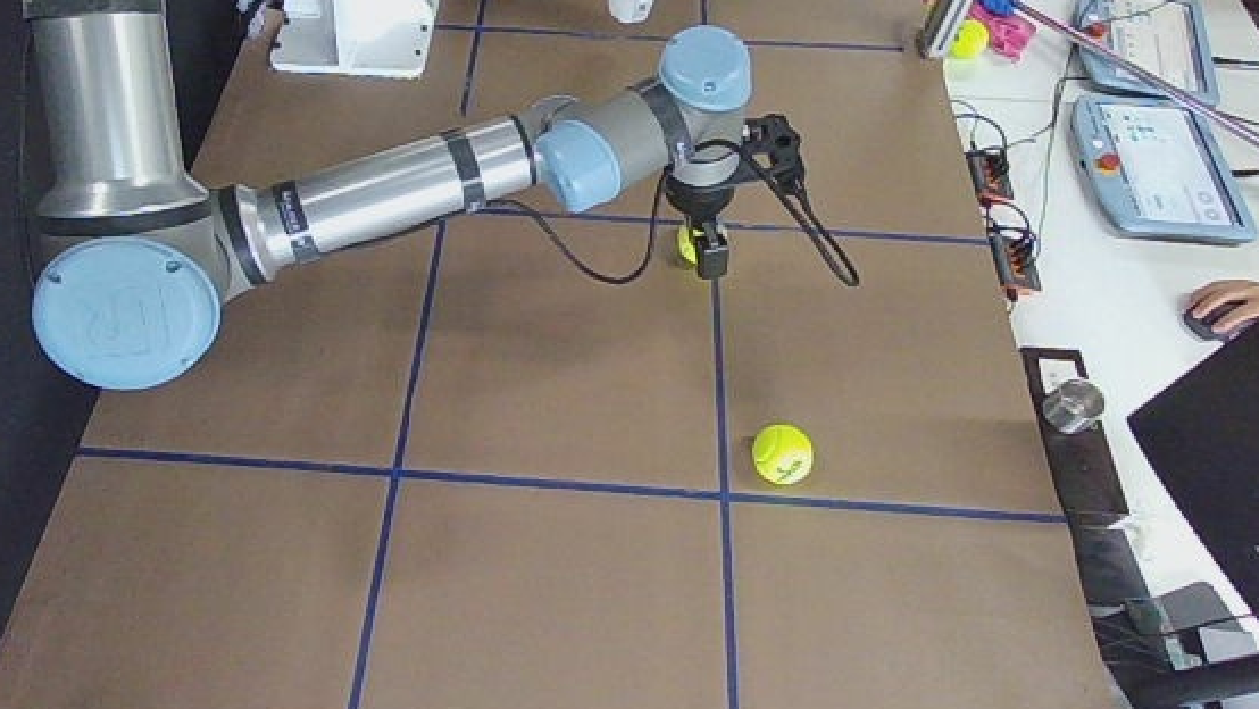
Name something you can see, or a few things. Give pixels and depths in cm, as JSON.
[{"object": "small metal cup", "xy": [1069, 405], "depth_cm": 108.0}, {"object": "pink cloth", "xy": [1012, 35], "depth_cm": 160.2}, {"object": "reacher grabber stick", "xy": [1251, 128], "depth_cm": 143.0}, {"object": "black computer monitor", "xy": [1212, 444], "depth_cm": 89.7}]
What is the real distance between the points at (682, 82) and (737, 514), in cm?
56.1
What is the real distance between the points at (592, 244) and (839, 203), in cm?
38.1
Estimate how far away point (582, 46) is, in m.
1.454
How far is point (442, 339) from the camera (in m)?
1.126
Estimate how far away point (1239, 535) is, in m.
0.885
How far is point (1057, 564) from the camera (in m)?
0.958
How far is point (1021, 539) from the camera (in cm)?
97.7
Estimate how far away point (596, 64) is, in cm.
142.5
